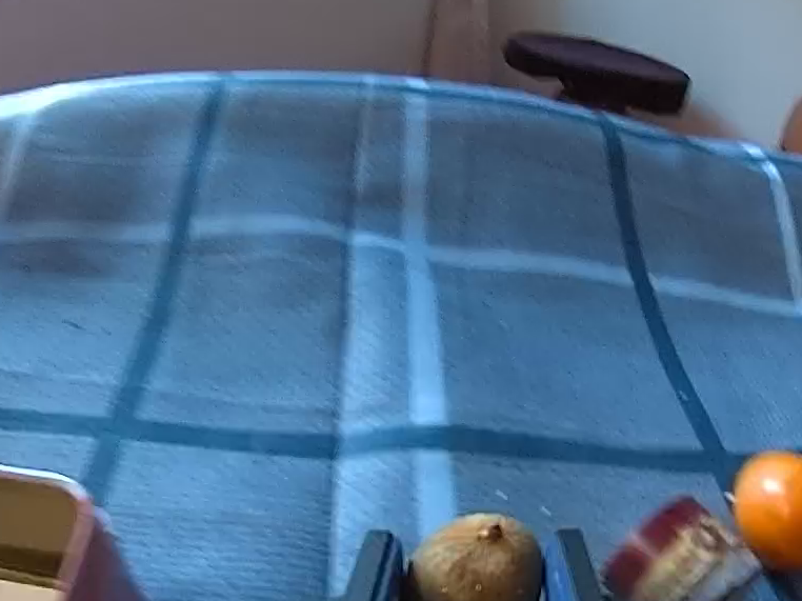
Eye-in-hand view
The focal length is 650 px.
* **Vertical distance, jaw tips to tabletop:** 1.3 in.
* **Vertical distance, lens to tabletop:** 5.6 in.
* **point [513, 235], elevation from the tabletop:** 0.6 in.
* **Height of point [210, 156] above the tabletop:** 1.4 in.
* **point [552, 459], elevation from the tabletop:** 0.0 in.
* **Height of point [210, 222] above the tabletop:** 0.7 in.
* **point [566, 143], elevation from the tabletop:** 1.8 in.
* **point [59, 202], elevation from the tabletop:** 0.9 in.
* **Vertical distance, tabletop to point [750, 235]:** 0.9 in.
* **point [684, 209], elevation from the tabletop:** 1.1 in.
